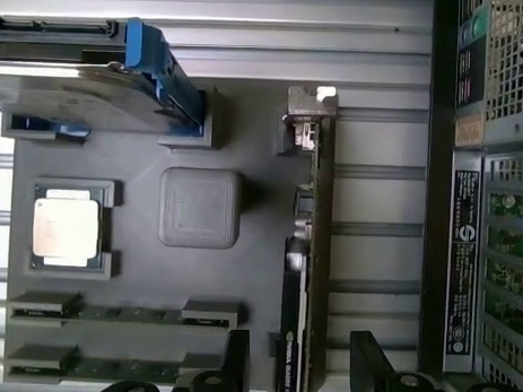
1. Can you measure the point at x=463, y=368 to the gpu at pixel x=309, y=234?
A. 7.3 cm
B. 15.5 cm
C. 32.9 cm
B
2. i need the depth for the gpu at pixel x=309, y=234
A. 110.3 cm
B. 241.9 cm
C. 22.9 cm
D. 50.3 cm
C
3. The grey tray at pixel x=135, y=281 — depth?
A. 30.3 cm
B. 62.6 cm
A
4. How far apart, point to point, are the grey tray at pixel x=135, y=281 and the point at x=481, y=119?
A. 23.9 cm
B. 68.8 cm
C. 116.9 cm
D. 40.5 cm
A
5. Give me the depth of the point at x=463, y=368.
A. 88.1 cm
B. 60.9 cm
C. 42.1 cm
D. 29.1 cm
D
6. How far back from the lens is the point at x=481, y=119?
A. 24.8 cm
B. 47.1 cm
A
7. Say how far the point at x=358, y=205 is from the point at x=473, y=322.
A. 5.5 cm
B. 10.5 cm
B
